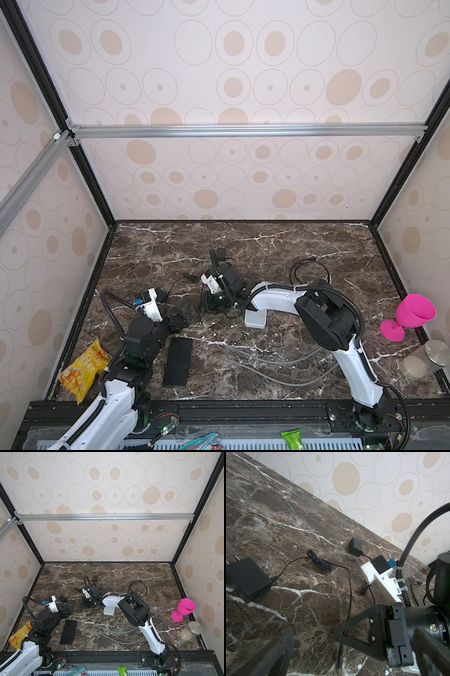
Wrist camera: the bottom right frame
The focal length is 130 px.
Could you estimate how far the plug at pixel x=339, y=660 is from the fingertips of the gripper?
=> Approximately 13.9 centimetres.
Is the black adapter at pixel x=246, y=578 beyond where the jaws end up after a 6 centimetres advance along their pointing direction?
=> Yes.
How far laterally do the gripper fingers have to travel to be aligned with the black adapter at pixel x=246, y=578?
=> Probably 14.0 centimetres left.
